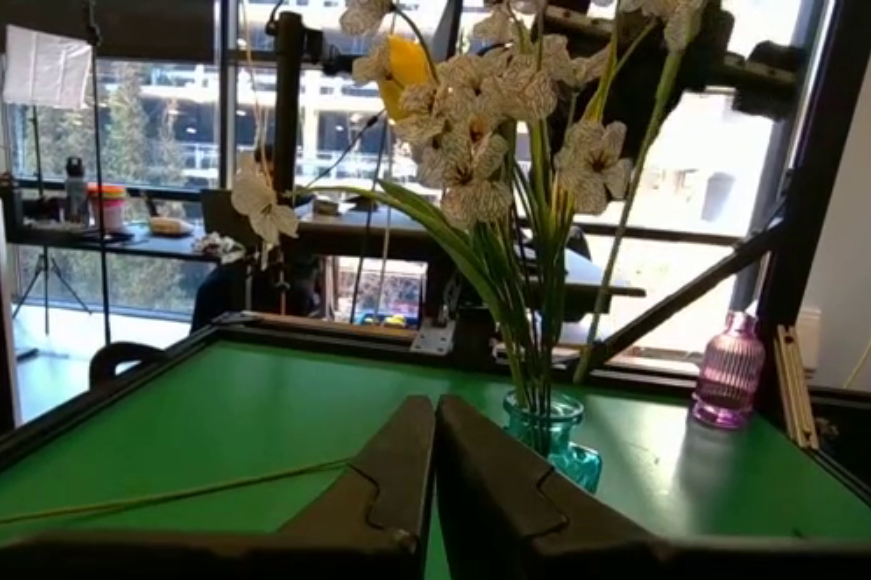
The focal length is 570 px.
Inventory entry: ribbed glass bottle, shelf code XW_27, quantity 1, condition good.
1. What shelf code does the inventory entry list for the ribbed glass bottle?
XW_27
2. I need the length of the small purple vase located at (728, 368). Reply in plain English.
Best guess, 5.4 in.
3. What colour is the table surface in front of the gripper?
green
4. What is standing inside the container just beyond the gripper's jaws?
a bunch of flowers
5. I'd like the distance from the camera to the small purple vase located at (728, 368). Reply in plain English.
I'd estimate 25.2 in.
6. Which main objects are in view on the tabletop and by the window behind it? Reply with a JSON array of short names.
["flowers", "teal glass vase", "pink ribbed glass bottle", "cord", "water bottle", "white light panel on a stand"]
